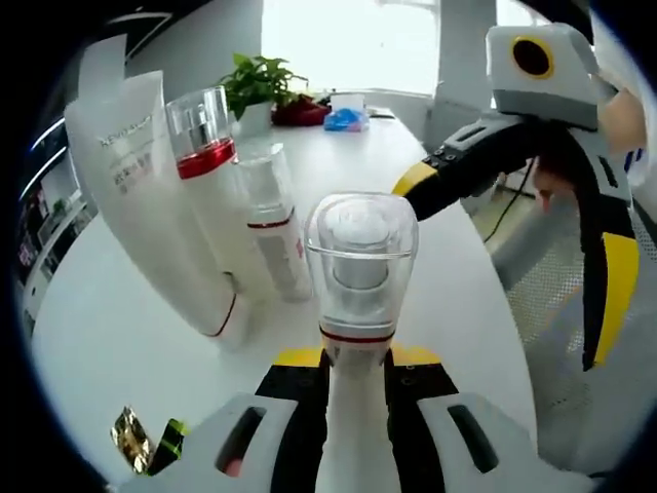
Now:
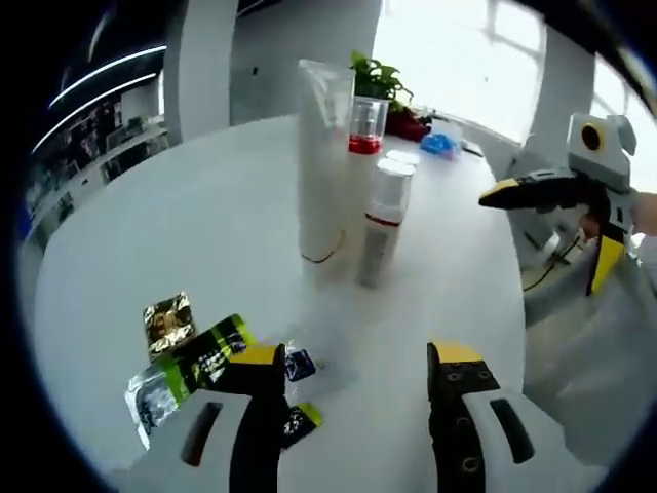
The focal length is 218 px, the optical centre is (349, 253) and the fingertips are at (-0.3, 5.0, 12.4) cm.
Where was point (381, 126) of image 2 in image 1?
[224, 123]
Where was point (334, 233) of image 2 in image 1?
[220, 282]
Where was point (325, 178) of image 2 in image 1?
[156, 236]
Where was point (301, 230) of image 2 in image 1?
[181, 313]
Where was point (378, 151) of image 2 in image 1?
[232, 156]
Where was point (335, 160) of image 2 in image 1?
[157, 205]
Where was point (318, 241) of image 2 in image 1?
[210, 307]
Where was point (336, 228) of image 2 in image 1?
[218, 275]
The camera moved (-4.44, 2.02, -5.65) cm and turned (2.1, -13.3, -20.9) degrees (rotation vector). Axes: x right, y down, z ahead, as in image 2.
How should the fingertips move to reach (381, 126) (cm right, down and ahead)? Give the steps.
Match in image 1: (224, 123)
Lens distortion: too large to triangulate
Depth by eye ≈ 16.7 cm
Right of the camera ≈ 2.8 cm
Down from the camera ≈ -11.1 cm
From the fingertips = (right, down, depth) - fingertips = (2.8, -11.1, 16.7) - (-0.3, 5.0, 12.4) = (3.1, -16.1, 4.3) cm
Between the fingers? no
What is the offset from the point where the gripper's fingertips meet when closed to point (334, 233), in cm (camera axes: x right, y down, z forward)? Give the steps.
Match in image 1: (220, 282)
Lens distortion: too large to triangulate
Depth by eye ≈ 18.2 cm
Right of the camera = (x - centre x) · depth / focal length = (334 - 349) · 18.2 / 218 = -1.3 cm
Down from the camera = (y - centre y) · depth / focal length = (233 - 253) · 18.2 / 218 = -1.7 cm
From the fingertips = (right, down, depth) - fingertips = (-1.3, -1.7, 18.2) - (-0.3, 5.0, 12.4) = (-1.0, -6.7, 5.8) cm
Between the fingers? no
